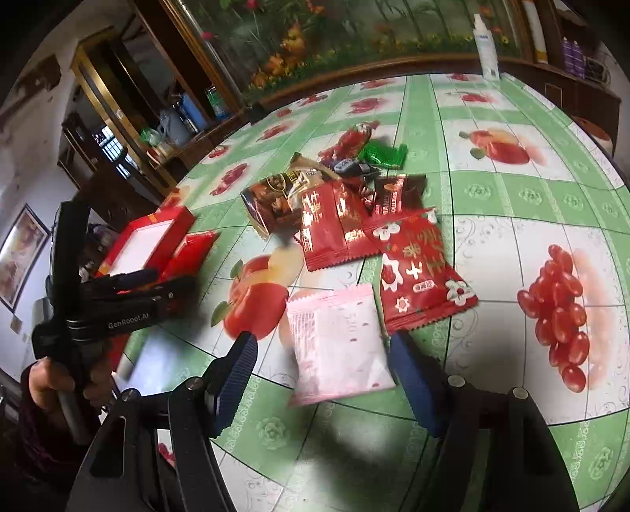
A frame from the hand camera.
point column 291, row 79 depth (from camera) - 1063 millimeters
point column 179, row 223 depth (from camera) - 307 millimeters
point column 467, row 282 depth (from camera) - 123 millimeters
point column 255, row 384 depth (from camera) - 138 millimeters
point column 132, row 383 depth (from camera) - 181 millimeters
